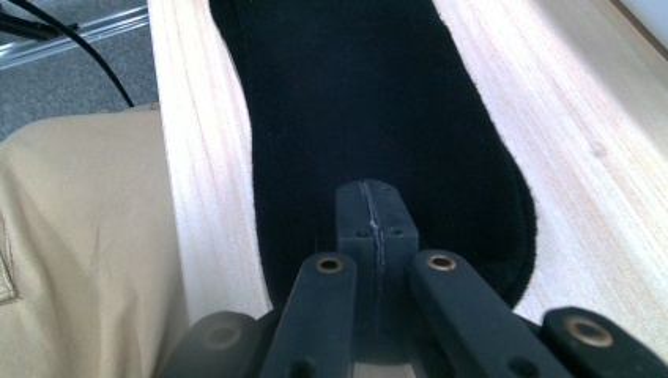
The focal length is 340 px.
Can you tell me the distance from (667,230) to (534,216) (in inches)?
1.57

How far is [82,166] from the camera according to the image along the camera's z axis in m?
0.223

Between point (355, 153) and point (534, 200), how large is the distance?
0.207 feet

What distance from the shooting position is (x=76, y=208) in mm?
215

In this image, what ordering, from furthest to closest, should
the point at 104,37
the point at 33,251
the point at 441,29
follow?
the point at 104,37 > the point at 33,251 > the point at 441,29

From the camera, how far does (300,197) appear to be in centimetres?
10.9

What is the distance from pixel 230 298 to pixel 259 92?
0.258 feet

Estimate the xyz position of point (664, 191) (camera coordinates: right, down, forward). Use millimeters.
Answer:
(111, 0, 114)

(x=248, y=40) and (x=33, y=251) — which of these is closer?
(x=248, y=40)

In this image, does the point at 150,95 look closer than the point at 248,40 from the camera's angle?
No

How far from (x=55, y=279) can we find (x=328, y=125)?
0.191 metres

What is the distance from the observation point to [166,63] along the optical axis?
0.152 metres

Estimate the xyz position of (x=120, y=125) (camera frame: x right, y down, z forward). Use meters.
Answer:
(-0.147, -0.045, 0.235)

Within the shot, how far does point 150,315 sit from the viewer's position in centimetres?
20.4

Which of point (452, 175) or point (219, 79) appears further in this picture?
point (219, 79)

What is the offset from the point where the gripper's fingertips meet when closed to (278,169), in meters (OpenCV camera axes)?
(-0.027, -0.015, 0.004)

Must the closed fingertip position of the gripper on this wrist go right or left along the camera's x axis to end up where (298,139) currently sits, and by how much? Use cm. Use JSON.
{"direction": "left", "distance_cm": 2.1}

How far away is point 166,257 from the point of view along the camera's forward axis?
21.2 cm

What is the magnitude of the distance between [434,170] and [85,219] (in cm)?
21.7

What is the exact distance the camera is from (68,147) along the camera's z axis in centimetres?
22.7

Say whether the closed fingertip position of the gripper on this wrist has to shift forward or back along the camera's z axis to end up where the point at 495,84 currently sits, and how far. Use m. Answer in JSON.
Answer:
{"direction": "forward", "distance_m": 0.022}

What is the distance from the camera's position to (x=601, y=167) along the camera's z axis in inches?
4.66

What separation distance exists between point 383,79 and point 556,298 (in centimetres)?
9.3

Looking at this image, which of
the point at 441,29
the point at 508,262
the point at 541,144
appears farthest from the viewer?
the point at 441,29

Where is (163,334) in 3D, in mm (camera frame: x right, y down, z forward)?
(-102, 87, 204)

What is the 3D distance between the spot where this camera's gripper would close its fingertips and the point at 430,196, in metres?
0.023

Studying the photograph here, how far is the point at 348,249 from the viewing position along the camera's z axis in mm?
71
